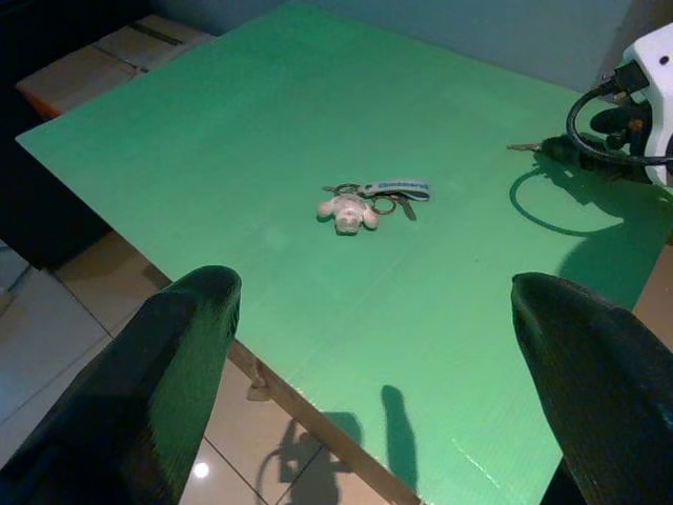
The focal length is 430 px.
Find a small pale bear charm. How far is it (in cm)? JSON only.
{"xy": [351, 210], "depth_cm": 35.3}
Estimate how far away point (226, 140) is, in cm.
44.2
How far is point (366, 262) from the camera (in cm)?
34.2
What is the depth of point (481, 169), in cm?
40.4
